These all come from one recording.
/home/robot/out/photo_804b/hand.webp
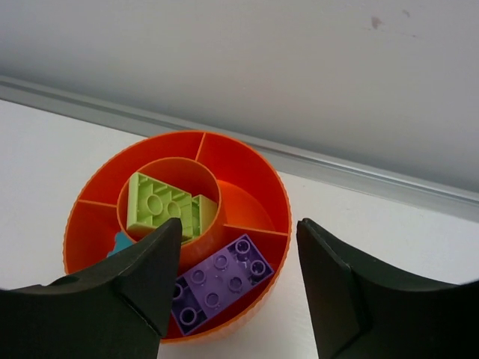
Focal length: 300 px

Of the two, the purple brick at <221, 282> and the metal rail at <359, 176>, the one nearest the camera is the purple brick.
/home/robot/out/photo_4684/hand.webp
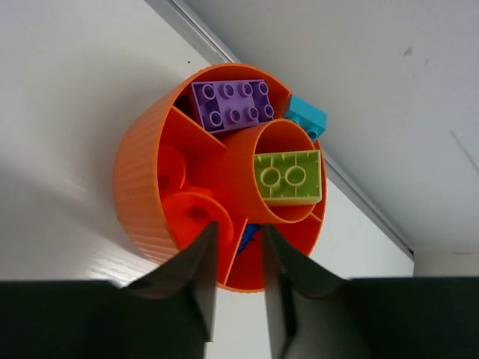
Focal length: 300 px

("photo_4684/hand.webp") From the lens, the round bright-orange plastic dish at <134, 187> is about 16.4 centimetres away.
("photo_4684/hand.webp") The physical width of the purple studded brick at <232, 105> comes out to 3.1 centimetres.
